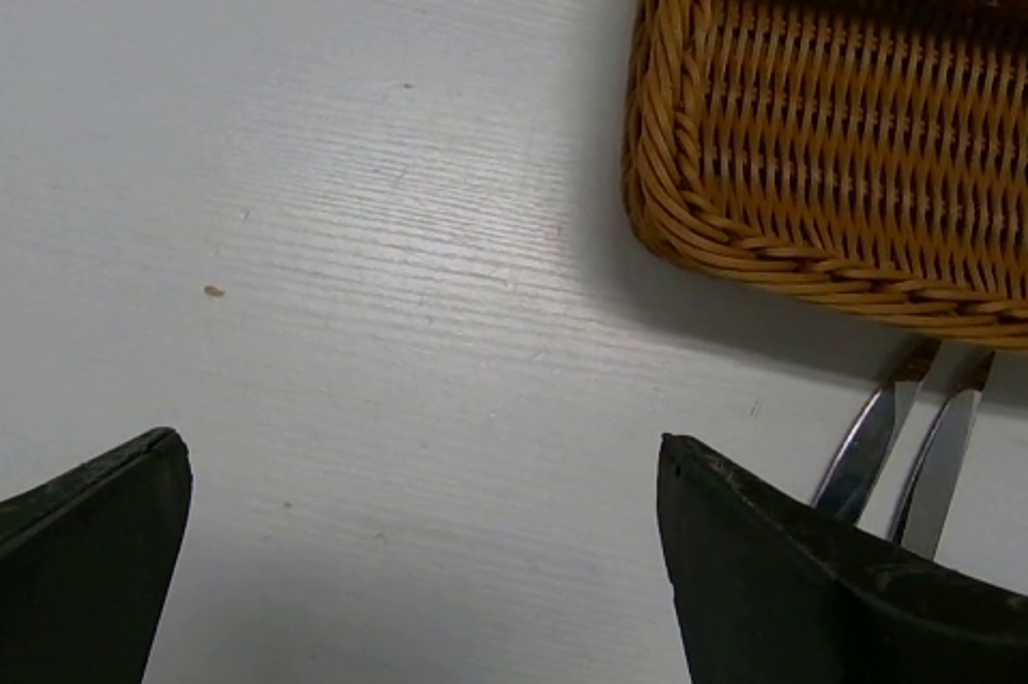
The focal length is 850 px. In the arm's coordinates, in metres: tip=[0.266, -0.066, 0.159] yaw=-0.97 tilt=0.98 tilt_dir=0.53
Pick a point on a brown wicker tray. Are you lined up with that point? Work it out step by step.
Brown wicker tray: at (891, 88)
Where the gripper would land if it went straight down: (396, 442)
Offset right in the picture ≈ 0.181 m
Offset up in the picture ≈ 0.129 m
Picture right, in the arm's axes = (cos(yaw), sin(yaw)) = (cos(-0.97), sin(-0.97)) = (0.565, -0.825)
Picture up, in the arm's axes = (-sin(yaw), cos(yaw)) = (0.825, 0.565)
Move = offset right * picture right + offset up * picture up = 0.181 * (0.565, -0.825) + 0.129 * (0.825, 0.565) = (0.209, -0.076) m
New position = tip + move = (0.266, -0.066) + (0.209, -0.076) = (0.475, -0.142) m
Length of the move = sqrt(0.209^2 + (-0.076)^2) = 0.222 m
Lined up (within 0.02 m)? 0.222 >= 0.02, so no
